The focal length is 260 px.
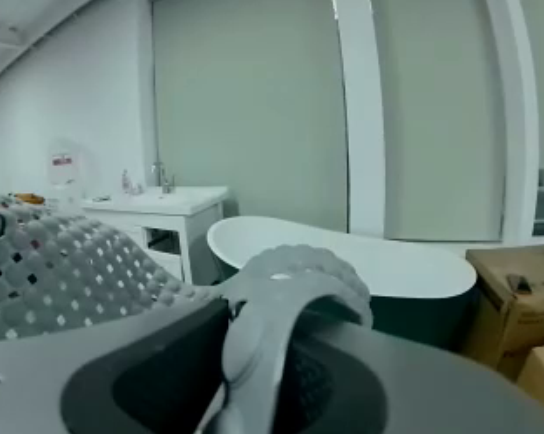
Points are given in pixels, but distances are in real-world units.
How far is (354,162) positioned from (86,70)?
259.5cm

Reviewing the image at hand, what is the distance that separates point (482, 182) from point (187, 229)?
179.9cm

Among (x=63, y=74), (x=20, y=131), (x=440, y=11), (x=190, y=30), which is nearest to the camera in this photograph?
(x=440, y=11)

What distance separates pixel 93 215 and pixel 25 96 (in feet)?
8.852

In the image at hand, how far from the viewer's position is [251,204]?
6.350 ft

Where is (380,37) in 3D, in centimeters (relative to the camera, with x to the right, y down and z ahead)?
(71.7, -109.0, 137.0)

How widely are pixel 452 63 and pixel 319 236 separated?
1.340 meters

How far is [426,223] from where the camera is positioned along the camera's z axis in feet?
5.305

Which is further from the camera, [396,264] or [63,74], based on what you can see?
[63,74]

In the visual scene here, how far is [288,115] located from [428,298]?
1322 millimetres

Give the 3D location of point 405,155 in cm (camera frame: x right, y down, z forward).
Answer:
(83.8, -35.8, 154.3)

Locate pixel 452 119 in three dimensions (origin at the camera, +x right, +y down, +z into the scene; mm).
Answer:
(1116, -551, 1392)

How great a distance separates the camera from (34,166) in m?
2.618

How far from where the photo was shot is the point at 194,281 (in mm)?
1540

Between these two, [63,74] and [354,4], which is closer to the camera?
[354,4]

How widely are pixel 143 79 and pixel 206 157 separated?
88.9 cm

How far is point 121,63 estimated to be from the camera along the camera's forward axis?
179.9cm

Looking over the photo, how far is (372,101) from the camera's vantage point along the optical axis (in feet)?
4.517

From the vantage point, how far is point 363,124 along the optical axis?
1427 millimetres

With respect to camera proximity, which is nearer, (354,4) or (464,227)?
(354,4)

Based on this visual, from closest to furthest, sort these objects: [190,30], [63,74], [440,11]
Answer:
[440,11]
[190,30]
[63,74]

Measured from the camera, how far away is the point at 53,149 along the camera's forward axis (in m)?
2.003

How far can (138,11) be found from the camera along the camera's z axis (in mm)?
1638
